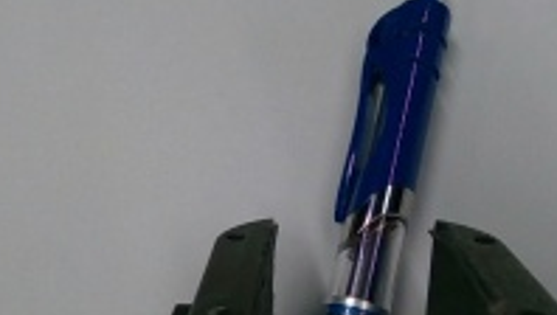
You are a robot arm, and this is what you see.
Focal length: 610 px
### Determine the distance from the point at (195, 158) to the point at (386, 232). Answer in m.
0.045 metres.

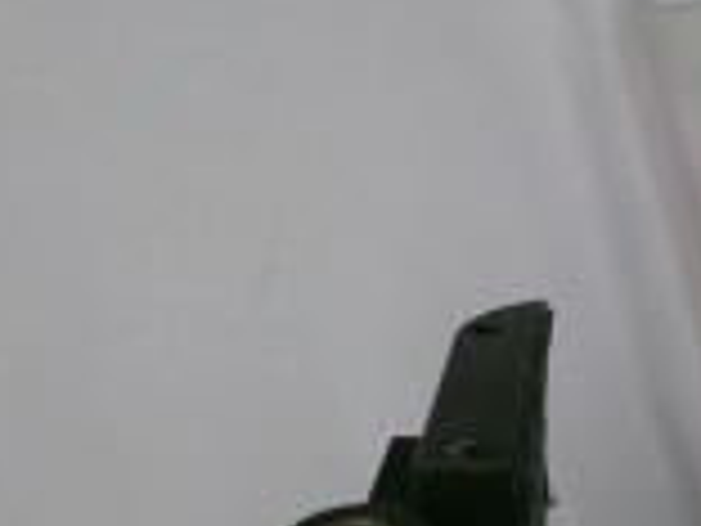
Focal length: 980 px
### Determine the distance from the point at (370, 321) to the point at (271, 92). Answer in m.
0.054 metres.

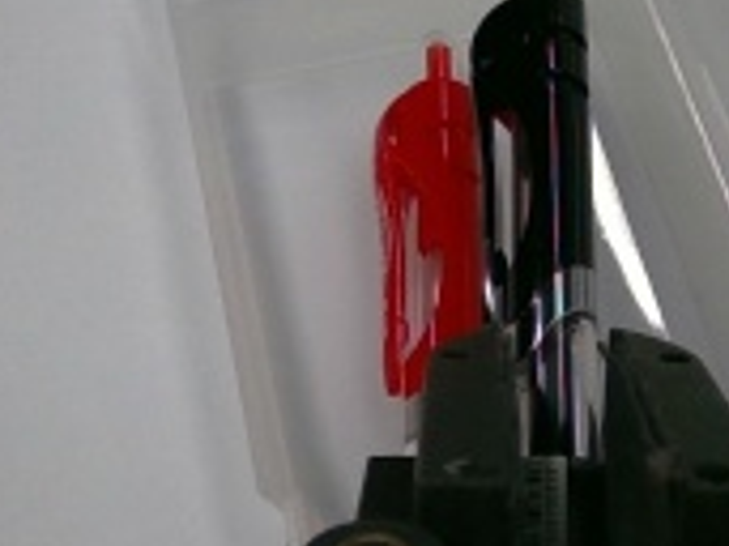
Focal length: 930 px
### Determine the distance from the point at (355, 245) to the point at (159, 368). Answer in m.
0.035 metres.

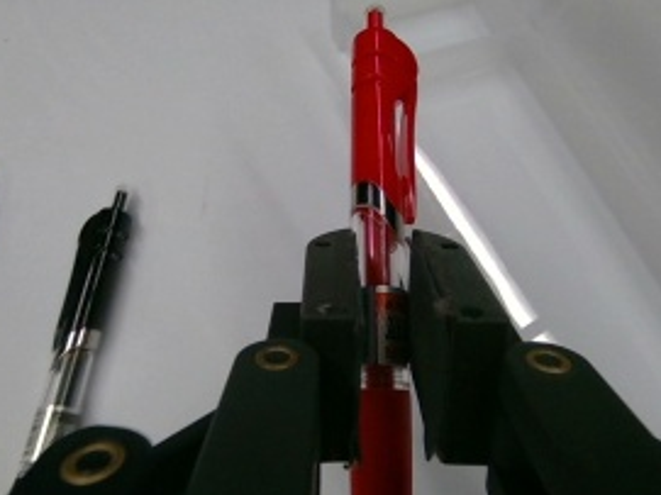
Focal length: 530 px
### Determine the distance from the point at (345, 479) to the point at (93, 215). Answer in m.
0.120 metres.

